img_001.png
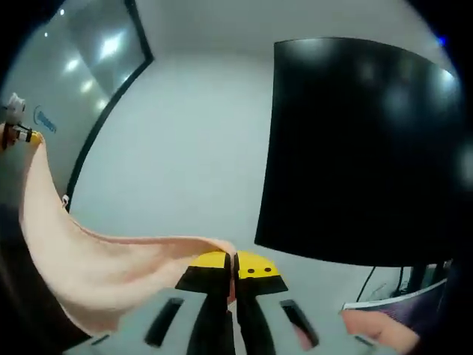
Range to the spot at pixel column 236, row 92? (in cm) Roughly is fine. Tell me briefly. Maybe 92 cm.
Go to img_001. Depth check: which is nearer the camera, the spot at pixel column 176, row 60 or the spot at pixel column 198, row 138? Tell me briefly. That would be the spot at pixel column 198, row 138.
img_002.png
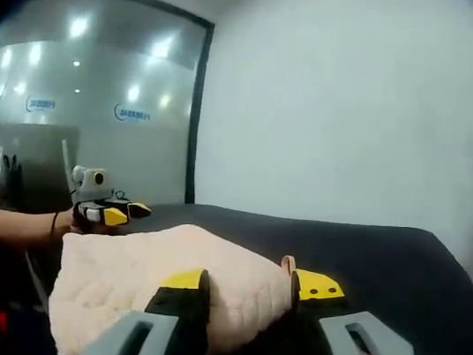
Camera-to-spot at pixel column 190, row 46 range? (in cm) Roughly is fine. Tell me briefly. Estimated at 117 cm.
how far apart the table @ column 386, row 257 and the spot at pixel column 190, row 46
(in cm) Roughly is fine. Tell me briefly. My estimate is 162 cm.
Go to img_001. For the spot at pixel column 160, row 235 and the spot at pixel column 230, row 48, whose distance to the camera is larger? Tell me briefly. I'd go with the spot at pixel column 230, row 48.
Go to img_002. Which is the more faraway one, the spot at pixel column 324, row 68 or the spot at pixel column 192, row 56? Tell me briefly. That's the spot at pixel column 192, row 56.
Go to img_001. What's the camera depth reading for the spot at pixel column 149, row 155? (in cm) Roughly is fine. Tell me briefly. Looks like 77 cm.
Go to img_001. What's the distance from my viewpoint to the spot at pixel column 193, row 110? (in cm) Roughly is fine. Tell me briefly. 86 cm from the camera.
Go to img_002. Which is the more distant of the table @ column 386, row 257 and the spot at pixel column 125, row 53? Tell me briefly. The spot at pixel column 125, row 53 sits farther back.
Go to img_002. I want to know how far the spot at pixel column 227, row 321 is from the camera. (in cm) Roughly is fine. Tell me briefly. I'd say 8 cm.
